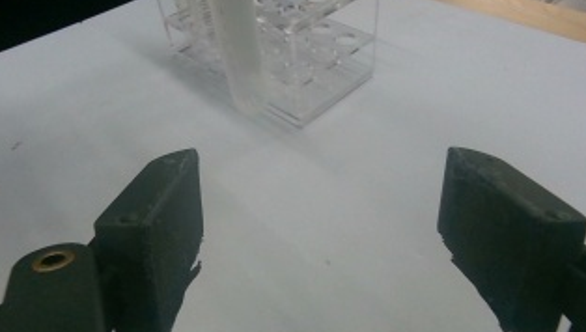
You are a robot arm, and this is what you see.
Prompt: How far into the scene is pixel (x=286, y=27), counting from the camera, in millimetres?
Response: 230 mm.

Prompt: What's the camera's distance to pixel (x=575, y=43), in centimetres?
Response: 32.2 cm.

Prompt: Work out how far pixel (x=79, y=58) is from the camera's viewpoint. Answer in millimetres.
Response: 362 mm.

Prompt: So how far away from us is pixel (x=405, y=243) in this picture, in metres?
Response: 0.206 m.

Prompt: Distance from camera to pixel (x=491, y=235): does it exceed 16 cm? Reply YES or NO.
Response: NO.

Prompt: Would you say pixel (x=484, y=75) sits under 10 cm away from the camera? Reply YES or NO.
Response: NO.

